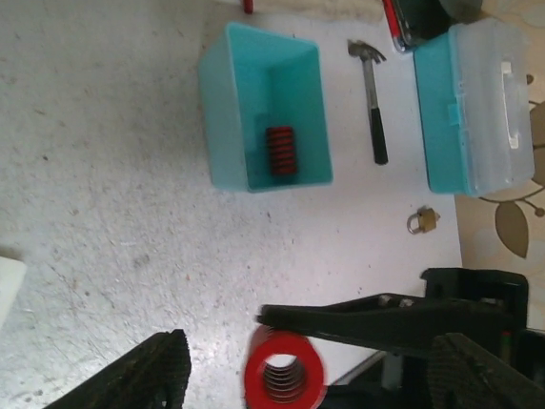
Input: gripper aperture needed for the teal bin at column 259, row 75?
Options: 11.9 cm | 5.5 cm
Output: 11.9 cm
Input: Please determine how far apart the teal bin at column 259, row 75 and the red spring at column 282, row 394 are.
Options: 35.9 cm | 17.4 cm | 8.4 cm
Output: 35.9 cm
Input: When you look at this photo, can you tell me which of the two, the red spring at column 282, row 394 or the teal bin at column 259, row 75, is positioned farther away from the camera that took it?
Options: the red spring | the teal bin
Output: the teal bin
